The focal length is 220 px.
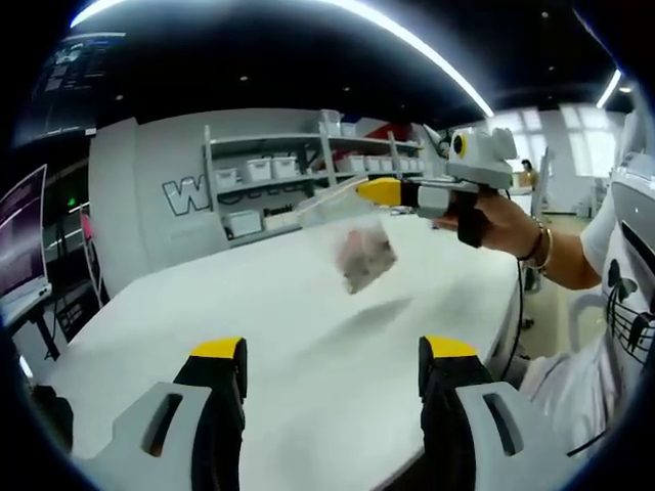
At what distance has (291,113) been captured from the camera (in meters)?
3.159

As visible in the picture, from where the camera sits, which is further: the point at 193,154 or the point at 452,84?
the point at 452,84

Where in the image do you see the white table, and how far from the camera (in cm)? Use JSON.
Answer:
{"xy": [256, 307], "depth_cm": 32.2}

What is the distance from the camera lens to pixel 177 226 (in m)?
1.205

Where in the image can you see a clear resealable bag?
(352,246)

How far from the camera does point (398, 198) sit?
0.704 ft

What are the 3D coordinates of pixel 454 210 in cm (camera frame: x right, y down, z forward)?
(14.7, -4.2, 22.5)

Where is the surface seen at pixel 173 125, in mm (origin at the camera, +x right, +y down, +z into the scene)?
(-2172, -1665, 2049)

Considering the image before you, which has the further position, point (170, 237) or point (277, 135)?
point (277, 135)

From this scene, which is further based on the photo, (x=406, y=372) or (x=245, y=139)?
(x=245, y=139)

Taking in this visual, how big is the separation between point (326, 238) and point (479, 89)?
4661 millimetres

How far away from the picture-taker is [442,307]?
223 millimetres

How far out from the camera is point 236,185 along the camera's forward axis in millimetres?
2155

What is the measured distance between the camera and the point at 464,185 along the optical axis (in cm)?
19.0

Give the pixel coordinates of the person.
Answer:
[624,296]

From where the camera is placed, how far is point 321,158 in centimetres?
324.8

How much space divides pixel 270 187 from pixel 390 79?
2.706m

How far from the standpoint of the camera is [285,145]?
2768mm

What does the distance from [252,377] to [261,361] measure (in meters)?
0.025

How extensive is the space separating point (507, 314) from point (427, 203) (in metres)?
0.152
